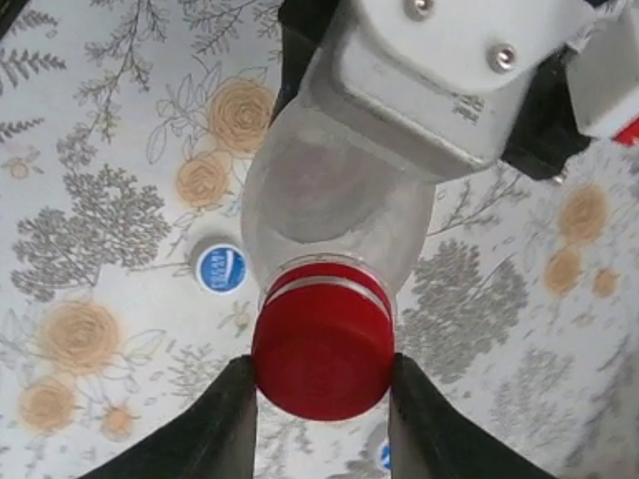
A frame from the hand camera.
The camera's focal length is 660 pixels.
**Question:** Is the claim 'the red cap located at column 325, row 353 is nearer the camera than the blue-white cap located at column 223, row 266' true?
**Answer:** Yes.

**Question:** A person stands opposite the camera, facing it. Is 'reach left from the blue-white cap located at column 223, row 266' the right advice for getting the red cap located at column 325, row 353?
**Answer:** Yes.

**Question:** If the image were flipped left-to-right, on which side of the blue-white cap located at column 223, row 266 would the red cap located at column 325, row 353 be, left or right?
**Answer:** Left.

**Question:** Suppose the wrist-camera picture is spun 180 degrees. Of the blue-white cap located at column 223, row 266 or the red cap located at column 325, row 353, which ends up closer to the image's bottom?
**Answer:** The blue-white cap.

